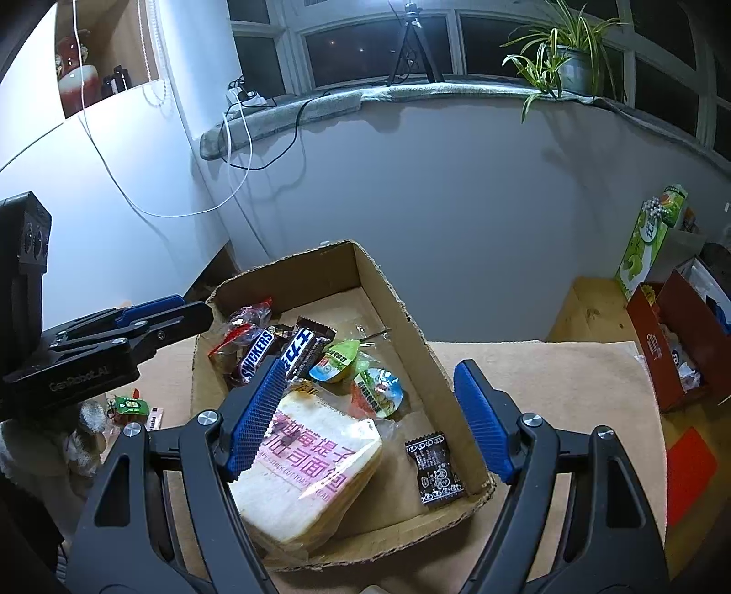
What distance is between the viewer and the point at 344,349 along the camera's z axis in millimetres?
233

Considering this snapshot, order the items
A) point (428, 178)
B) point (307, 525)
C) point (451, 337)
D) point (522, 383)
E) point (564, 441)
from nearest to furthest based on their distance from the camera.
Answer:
point (564, 441) < point (307, 525) < point (522, 383) < point (428, 178) < point (451, 337)

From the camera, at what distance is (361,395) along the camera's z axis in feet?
0.66

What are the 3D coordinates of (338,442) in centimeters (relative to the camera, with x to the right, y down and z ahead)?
(-1.7, 8.8, 14.3)

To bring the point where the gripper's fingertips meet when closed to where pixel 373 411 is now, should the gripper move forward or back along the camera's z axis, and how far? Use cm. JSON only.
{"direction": "forward", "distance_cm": 6.1}

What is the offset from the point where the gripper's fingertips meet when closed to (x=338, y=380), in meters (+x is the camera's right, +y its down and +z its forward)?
(-0.025, 0.037, 0.088)

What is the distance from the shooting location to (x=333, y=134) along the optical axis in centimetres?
49.8

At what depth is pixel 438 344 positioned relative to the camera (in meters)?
0.25

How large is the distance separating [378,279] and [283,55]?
4.155 feet

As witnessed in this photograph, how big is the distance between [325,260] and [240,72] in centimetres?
83.8

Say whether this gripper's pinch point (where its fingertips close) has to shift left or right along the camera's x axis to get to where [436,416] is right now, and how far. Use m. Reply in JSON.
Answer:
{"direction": "right", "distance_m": 0.048}

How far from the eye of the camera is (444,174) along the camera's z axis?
20.06 inches

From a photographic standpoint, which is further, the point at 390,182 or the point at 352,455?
the point at 390,182

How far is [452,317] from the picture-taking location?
77.0 cm

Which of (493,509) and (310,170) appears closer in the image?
(493,509)

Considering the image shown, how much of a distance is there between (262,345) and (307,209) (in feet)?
1.50

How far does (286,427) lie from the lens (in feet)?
0.50

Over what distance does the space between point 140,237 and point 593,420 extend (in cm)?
76.8

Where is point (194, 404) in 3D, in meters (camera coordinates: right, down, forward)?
(-0.127, 0.085, 0.165)

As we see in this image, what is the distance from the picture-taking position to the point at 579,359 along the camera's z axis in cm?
20.0

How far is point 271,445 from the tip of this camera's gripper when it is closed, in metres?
0.08

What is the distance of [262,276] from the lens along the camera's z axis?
0.902 ft

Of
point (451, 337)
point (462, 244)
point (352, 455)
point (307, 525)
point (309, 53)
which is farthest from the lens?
point (309, 53)

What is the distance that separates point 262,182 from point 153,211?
0.895 feet

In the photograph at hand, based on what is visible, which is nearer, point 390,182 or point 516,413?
point 516,413

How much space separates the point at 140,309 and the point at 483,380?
21.3 cm

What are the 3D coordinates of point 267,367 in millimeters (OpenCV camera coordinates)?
(-39, 30, 101)
